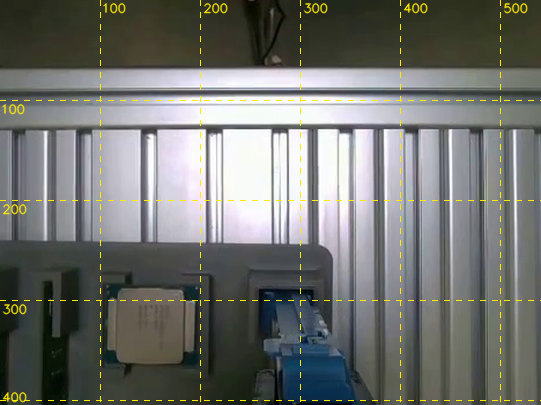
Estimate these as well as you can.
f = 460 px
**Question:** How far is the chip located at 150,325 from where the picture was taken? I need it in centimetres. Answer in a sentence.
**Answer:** Seen from the camera, the chip located at 150,325 lies at a depth of 24.6 cm.

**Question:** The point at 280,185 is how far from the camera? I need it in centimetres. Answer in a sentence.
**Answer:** The depth of the point at 280,185 is 27.5 cm.

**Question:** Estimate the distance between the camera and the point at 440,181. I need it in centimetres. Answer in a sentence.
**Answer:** Measured from the camera, the point at 440,181 is 27.6 cm away.

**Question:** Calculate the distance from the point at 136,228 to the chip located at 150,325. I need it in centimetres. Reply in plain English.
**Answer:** Straight-line distance, the point at 136,228 to the chip located at 150,325: 6.0 cm.

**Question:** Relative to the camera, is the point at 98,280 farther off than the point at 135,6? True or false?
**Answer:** False

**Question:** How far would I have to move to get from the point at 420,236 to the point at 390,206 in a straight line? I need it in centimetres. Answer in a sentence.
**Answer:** The estimated distance from the point at 390,206 to the point at 420,236 is 2.6 cm.

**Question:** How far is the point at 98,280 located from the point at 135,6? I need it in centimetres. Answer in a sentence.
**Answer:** The Euclidean distance from the point at 98,280 to the point at 135,6 measures 104.4 cm.

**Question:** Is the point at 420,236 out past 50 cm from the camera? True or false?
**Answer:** False

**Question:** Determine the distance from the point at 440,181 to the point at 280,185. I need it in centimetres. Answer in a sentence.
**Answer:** The distance separating the point at 440,181 and the point at 280,185 is roughly 9.7 cm.

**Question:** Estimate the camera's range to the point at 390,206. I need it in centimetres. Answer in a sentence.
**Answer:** The point at 390,206 lies at roughly 27.5 cm from the camera.

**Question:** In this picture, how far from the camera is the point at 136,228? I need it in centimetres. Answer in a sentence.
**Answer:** The range from the camera to the point at 136,228 is 27.3 cm.

